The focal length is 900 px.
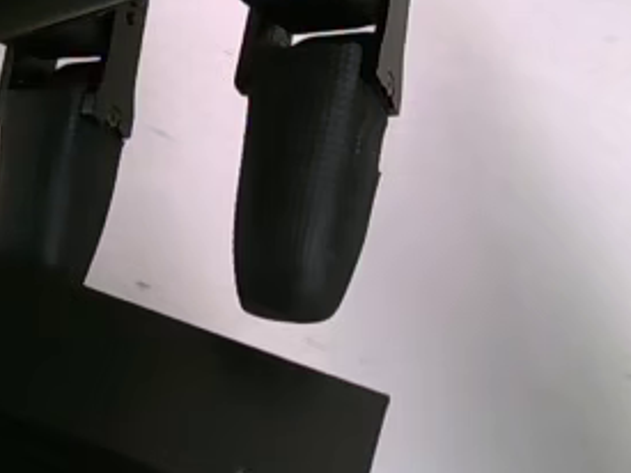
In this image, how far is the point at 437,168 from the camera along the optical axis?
9.67 inches

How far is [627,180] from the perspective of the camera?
26.2cm

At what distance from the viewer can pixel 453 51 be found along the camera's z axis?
276mm

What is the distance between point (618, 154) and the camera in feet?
0.874
